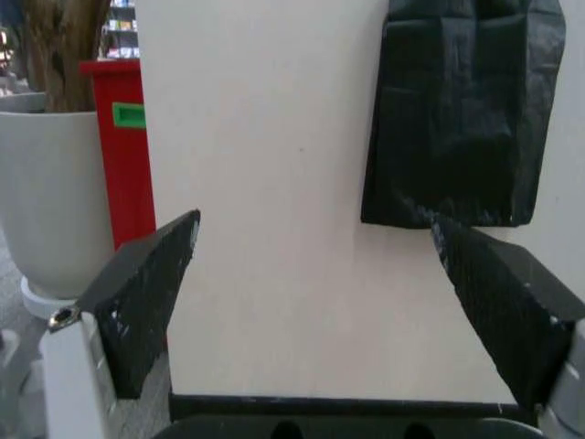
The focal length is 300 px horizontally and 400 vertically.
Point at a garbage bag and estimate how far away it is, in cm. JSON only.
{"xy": [470, 66], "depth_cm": 44.3}
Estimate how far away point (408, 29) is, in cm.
43.9
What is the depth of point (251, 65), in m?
0.49
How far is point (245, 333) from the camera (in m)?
0.64
